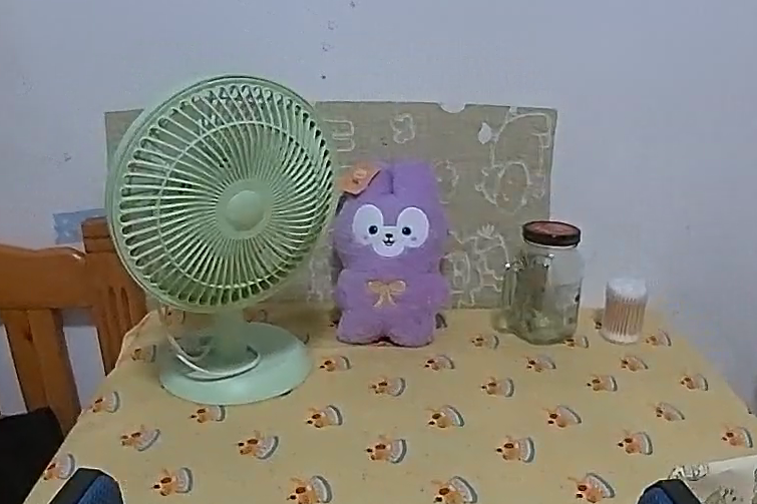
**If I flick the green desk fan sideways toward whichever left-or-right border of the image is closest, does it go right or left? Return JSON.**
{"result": "left"}

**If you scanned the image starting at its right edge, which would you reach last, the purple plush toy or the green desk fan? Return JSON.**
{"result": "the green desk fan"}

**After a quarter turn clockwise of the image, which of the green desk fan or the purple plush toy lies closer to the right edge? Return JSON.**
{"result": "the green desk fan"}

